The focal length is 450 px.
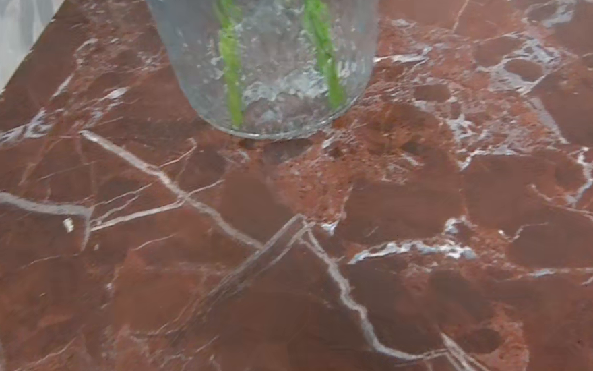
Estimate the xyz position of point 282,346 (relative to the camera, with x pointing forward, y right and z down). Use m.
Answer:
(0.195, -0.006, 0.061)

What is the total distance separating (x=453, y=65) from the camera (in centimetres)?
26.7

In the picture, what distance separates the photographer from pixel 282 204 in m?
0.230

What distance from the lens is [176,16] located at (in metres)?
0.198

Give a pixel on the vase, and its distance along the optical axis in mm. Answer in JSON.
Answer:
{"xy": [254, 6], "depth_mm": 187}

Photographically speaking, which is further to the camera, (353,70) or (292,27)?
(353,70)

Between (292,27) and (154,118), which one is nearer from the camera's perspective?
(292,27)

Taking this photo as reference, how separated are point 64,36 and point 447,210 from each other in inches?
11.50

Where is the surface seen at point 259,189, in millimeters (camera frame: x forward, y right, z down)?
(236, -20, 1)

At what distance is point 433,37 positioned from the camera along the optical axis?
0.282 meters

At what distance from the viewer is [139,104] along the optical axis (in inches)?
11.05

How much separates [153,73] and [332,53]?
0.135 meters

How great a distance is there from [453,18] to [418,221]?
144 millimetres

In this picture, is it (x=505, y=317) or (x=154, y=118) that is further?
(x=154, y=118)

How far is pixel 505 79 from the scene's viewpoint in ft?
0.843

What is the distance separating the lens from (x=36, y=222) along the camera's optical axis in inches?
9.50

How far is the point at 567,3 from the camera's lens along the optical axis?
0.284 meters

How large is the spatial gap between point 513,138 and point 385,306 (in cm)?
10.9
